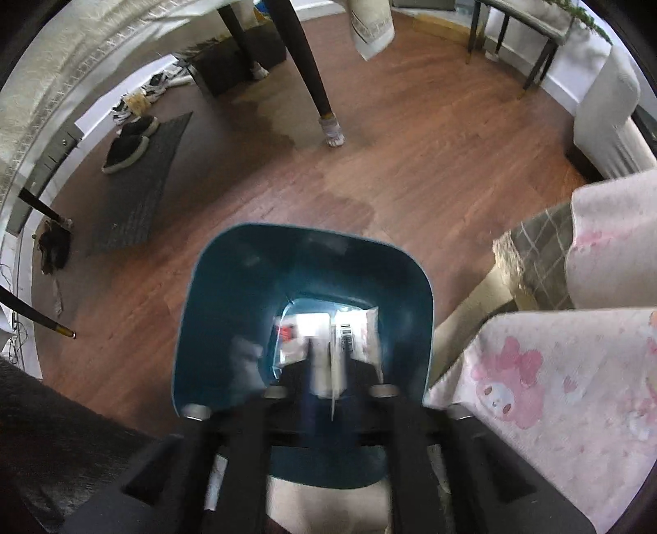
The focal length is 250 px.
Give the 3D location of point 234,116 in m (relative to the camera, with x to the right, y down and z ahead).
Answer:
(-0.309, -0.530, 0.666)

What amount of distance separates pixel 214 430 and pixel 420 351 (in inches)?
7.35

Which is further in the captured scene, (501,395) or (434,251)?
(434,251)

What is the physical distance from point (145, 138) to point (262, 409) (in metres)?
1.060

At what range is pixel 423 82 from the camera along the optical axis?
2.161 ft

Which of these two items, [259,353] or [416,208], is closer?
[259,353]

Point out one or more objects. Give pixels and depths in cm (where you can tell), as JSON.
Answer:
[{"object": "dark mat", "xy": [139, 181], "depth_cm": 63.6}, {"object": "blurred white wrapper", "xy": [358, 341]}]

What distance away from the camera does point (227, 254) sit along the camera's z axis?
25.6cm

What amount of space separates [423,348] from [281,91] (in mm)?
880

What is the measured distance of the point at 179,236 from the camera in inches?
22.12

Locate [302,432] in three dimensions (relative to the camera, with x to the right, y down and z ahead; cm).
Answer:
(-0.8, 4.9, 6.8)

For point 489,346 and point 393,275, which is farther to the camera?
point 393,275

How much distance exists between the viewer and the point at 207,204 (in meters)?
0.577

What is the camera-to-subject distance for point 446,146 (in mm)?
570

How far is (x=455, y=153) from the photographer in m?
0.562

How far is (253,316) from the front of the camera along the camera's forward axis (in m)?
0.389

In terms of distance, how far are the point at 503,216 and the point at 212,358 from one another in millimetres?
671

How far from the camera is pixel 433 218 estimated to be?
51.7 cm
